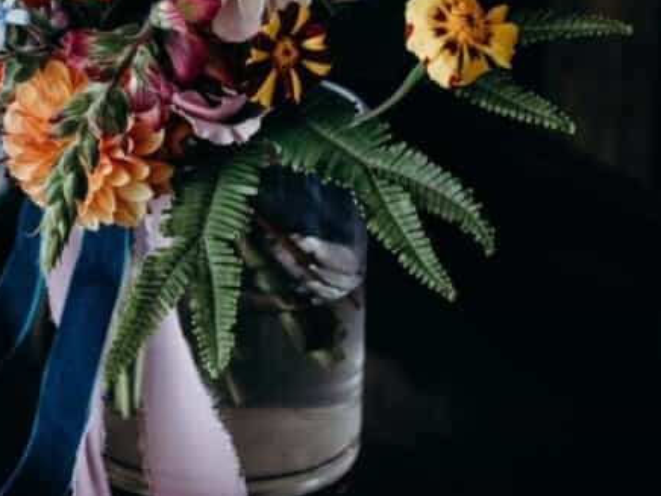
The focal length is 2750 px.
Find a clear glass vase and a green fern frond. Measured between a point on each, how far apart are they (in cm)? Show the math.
Clear glass vase: pixel (287, 349), depth ≈ 106.0 cm
Green fern frond: pixel (193, 266), depth ≈ 98.4 cm
Difference across the image ≈ 5.7 cm
Depth difference = 106.0 - 98.4 = 7.6 cm
Straight-line distance = sqrt(difference across the image^2 + depth difference^2) = sqrt(5.7^2 + 7.6^2) = 9.5 cm
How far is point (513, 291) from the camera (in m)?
1.281
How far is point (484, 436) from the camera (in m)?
1.141
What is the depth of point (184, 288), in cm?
98.0
